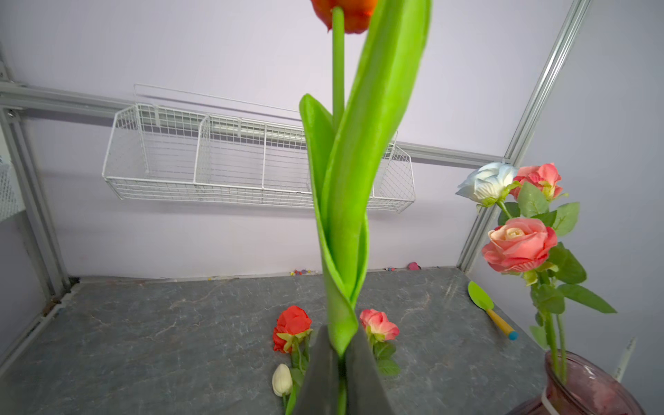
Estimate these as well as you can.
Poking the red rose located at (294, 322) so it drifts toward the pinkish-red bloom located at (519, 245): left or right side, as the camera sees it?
left
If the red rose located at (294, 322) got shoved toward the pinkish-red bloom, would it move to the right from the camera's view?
yes
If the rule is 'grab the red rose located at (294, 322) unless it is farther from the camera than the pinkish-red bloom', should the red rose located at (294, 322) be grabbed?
no
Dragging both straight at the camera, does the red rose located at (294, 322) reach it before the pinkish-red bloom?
no
